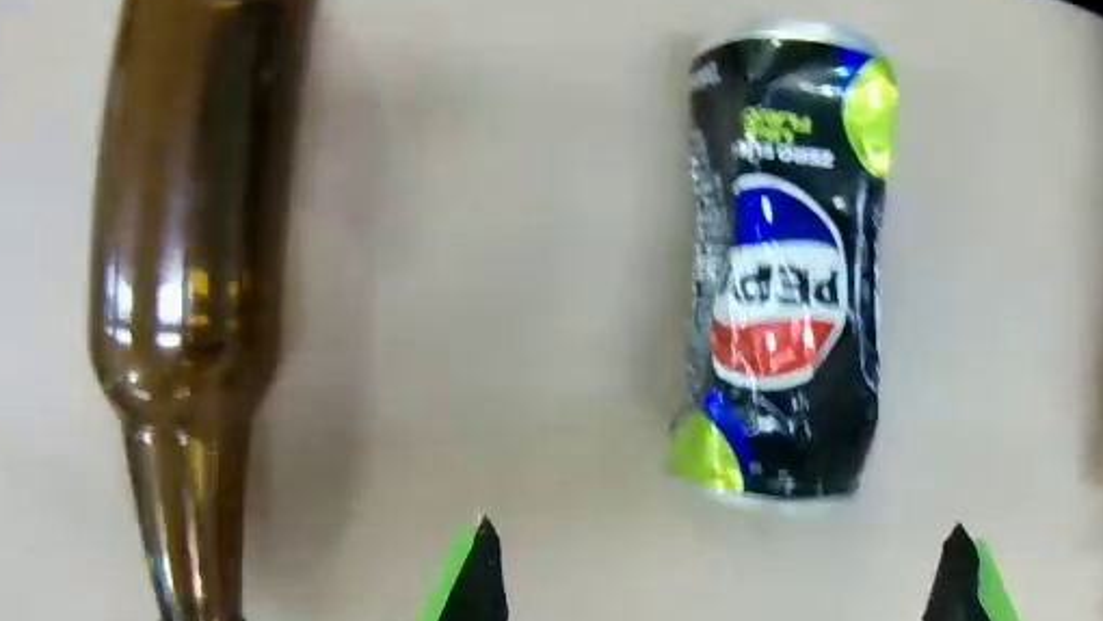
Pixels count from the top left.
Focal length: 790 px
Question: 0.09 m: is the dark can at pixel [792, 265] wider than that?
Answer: no

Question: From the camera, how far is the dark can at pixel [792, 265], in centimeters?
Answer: 17.6 cm

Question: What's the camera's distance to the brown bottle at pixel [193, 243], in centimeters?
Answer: 15.9 cm

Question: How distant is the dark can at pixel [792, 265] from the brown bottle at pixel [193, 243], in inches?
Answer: 5.5 in

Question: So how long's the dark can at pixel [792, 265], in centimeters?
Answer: 11.1 cm

